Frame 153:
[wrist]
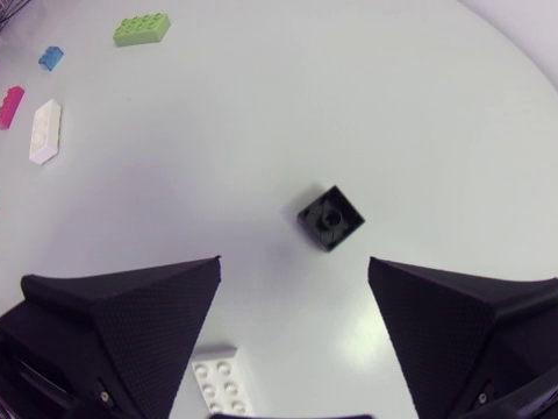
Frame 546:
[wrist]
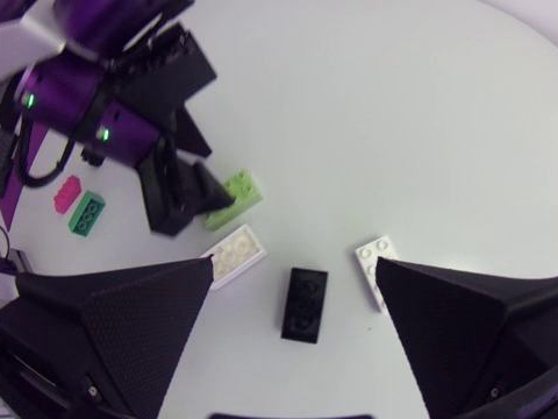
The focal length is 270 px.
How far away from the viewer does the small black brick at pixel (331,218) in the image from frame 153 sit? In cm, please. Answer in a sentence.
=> From where the picture was taken, the small black brick at pixel (331,218) in the image from frame 153 is about 16.5 centimeters away.
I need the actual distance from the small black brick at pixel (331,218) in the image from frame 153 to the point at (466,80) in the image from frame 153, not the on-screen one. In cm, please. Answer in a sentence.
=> A straight line from the small black brick at pixel (331,218) in the image from frame 153 to the point at (466,80) in the image from frame 153 would be 23.4 centimeters long.
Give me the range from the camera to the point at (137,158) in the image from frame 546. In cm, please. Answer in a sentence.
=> The camera is separated from the point at (137,158) in the image from frame 546 by 15.9 centimeters.
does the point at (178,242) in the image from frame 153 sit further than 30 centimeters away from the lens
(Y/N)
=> N.
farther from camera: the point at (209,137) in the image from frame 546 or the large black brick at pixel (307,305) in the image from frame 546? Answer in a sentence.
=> Of the two, the point at (209,137) in the image from frame 546 and the large black brick at pixel (307,305) in the image from frame 546, the farther is the point at (209,137) in the image from frame 546.
